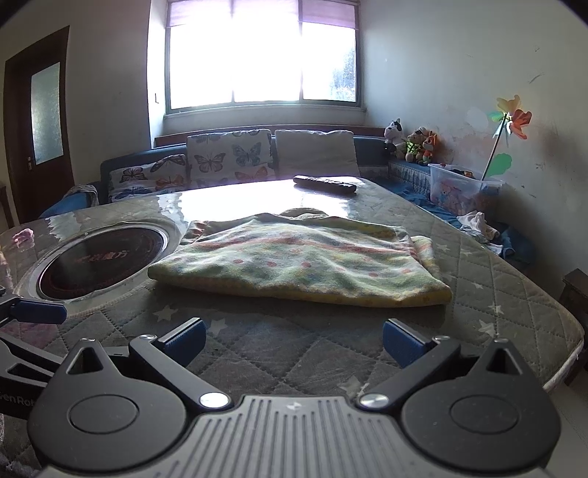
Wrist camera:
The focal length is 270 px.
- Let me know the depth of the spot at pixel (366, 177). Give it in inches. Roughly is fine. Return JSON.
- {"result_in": 79}
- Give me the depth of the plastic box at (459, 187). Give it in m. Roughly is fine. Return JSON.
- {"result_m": 1.27}
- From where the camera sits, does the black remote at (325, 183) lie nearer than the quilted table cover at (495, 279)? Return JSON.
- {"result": false}
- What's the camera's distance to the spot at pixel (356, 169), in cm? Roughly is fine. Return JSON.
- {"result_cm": 192}
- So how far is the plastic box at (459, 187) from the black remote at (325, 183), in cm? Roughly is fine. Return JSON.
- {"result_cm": 107}
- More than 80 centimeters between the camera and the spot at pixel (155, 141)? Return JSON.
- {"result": true}
